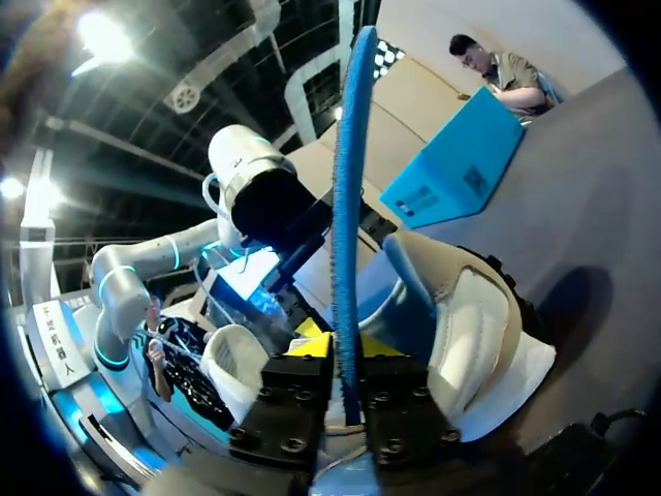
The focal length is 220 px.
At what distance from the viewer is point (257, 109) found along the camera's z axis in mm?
3806

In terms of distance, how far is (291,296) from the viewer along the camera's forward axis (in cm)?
19.5

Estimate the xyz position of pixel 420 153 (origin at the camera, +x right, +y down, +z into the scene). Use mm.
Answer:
(121, -162, 308)

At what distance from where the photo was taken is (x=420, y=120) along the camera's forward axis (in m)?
2.021

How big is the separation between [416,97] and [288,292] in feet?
8.752

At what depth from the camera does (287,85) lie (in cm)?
371.9

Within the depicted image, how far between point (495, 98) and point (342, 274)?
21.40 inches

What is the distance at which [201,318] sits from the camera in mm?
2292

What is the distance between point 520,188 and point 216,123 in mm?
5046

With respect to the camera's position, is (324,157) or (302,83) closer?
(324,157)

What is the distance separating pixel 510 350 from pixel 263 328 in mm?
2425

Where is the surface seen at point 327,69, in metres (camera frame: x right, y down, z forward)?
(-0.430, -4.558, 3.935)

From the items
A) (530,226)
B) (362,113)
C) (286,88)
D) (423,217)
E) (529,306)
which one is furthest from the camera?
(286,88)

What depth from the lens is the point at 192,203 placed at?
14.413 ft

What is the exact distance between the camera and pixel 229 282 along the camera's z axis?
6.008 ft

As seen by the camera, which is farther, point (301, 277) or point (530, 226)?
point (301, 277)

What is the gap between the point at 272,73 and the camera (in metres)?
3.229

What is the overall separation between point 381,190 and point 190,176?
4395 millimetres

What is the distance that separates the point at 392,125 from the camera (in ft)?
6.935

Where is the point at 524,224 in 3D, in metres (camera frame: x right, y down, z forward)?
(0.203, -0.033, 0.184)

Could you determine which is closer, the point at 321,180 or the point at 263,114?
the point at 321,180

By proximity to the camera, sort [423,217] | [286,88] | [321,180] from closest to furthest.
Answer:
[423,217] → [321,180] → [286,88]

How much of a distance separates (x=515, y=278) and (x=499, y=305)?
0.106 meters
